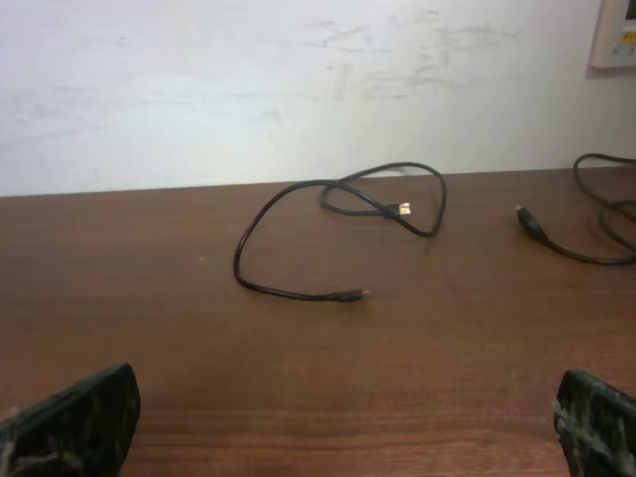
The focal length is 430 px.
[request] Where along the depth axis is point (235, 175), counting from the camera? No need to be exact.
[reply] Approximately 63 cm.
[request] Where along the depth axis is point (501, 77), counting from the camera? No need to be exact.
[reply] Approximately 54 cm.
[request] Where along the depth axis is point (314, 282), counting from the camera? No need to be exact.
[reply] Approximately 42 cm.
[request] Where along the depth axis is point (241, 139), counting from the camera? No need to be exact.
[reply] Approximately 60 cm.
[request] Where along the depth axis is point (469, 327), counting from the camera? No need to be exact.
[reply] Approximately 34 cm.
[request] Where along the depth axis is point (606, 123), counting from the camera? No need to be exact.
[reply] Approximately 56 cm.
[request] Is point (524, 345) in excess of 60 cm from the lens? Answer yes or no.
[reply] No
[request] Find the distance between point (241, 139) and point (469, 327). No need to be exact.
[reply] Close to 40 cm.
